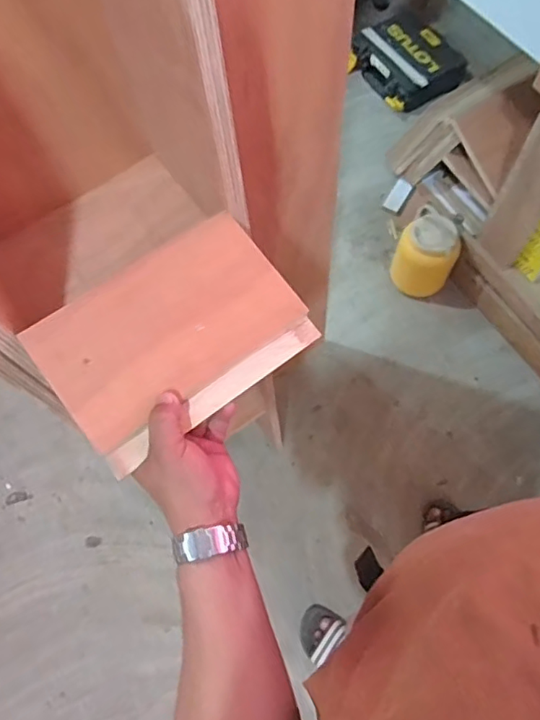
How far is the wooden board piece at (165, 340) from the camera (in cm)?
48.0
